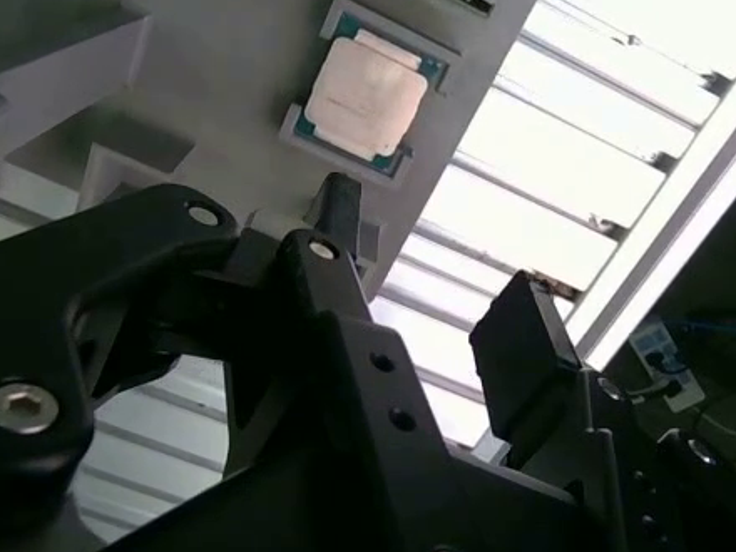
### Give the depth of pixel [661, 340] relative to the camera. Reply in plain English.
Looks like 1.283 m.

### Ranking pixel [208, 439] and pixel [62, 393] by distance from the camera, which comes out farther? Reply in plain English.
I think pixel [208, 439].

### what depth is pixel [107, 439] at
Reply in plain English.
Its depth is about 0.402 m.

